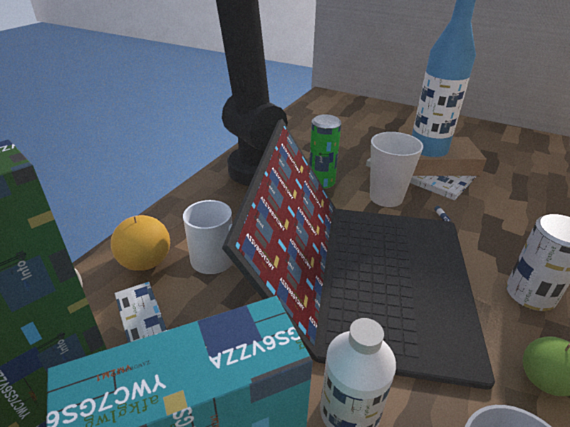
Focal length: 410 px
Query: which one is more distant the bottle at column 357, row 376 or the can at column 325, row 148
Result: Measured from the camera, the farther of the bottle at column 357, row 376 and the can at column 325, row 148 is the can.
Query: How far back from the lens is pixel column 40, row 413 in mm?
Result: In this image, the depth of pixel column 40, row 413 is roughly 402 millimetres.
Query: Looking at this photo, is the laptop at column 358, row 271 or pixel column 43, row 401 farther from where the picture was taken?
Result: Of the laptop at column 358, row 271 and pixel column 43, row 401, the one with the larger depth is the laptop at column 358, row 271.
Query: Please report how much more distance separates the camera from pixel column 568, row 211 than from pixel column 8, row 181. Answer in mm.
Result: The camera's distance to pixel column 568, row 211 is greater than its distance to pixel column 8, row 181 by 466 millimetres.
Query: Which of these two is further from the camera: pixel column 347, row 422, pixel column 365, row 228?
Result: Between pixel column 365, row 228 and pixel column 347, row 422, the one that lies farther from the camera is pixel column 365, row 228.
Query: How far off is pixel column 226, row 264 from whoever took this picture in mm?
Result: The distance between the lens and pixel column 226, row 264 is 615 millimetres.
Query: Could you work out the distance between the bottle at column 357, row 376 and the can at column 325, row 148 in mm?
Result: The direct distance between the bottle at column 357, row 376 and the can at column 325, row 148 works out to 456 millimetres.
